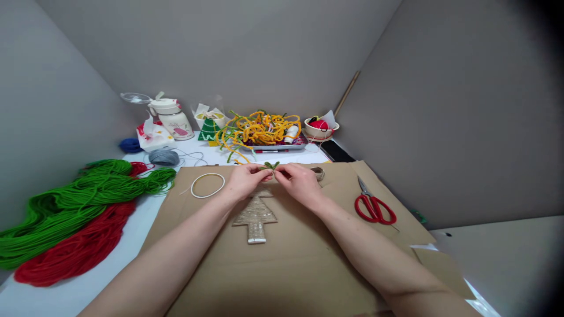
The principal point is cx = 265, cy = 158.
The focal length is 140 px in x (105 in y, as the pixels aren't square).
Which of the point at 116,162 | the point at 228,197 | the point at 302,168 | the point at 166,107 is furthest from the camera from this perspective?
the point at 166,107

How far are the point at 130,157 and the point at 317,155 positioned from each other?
25.49 inches

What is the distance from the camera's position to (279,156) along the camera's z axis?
1.622ft

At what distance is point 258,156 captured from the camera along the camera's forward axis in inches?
19.08

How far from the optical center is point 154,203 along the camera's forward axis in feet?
1.086

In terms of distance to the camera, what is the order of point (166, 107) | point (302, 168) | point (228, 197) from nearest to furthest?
1. point (228, 197)
2. point (302, 168)
3. point (166, 107)

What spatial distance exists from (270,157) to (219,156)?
178mm

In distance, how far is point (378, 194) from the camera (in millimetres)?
378

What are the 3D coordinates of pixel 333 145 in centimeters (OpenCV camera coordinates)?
(30.0, -7.8, 60.7)

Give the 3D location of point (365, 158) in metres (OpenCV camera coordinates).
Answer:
(0.350, -0.003, 0.479)

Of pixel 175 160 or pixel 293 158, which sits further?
pixel 293 158

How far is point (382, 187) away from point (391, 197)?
0.038m

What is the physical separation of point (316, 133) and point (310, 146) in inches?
2.89

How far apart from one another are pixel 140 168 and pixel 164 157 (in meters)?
0.091

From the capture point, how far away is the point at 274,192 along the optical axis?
1.184ft

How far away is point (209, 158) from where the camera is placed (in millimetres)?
459

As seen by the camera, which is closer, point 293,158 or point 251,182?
point 251,182

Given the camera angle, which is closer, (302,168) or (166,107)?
(302,168)

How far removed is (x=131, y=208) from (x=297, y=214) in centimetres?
38.2

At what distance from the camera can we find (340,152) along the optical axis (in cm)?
56.6

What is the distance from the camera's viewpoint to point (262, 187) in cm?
35.9

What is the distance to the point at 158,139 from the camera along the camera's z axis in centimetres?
45.0

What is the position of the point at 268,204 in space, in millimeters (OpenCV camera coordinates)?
(7, 146, 326)
